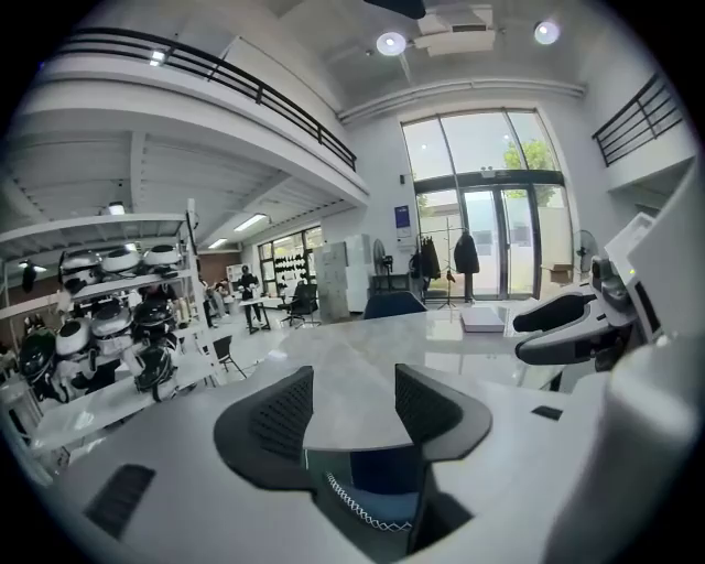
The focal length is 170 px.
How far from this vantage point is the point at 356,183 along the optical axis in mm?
3074

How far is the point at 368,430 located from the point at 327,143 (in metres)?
4.150

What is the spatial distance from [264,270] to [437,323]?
5.617m

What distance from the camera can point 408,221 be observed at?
338.5 cm

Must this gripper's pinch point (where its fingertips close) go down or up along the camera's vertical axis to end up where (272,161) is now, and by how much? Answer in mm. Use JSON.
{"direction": "up", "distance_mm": 1515}

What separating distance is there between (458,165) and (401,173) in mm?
1315

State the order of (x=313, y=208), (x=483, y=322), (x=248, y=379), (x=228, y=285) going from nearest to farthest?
(x=248, y=379) < (x=483, y=322) < (x=313, y=208) < (x=228, y=285)

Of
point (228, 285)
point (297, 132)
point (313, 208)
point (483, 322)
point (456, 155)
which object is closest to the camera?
point (483, 322)

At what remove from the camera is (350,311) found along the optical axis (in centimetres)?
384.7

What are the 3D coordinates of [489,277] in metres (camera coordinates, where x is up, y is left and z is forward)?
(0.161, -2.993, 3.021)

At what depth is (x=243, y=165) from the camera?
72.23 inches

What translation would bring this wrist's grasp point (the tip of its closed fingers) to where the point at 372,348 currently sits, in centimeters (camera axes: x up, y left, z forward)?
(-18.5, -6.9, 48.0)

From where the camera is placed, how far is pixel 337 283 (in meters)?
3.915

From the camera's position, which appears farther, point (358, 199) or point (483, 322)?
point (358, 199)

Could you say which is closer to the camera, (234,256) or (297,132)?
(297,132)

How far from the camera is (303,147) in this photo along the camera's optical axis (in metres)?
1.784

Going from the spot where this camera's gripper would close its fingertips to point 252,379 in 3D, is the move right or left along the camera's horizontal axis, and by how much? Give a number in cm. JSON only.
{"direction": "left", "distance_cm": 32.7}

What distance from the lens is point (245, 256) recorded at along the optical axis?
5.110m

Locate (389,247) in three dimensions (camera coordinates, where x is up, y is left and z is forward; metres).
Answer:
(0.839, -0.840, 3.651)

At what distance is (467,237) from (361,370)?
3303 mm

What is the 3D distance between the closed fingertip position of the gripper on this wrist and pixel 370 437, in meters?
0.264

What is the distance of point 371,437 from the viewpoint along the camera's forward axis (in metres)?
0.240

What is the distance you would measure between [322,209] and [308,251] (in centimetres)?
135.5

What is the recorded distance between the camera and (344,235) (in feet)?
13.464

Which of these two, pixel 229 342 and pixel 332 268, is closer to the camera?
pixel 229 342

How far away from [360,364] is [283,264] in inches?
208.93

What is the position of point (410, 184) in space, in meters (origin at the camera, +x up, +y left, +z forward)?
(2.197, -1.275, 3.221)
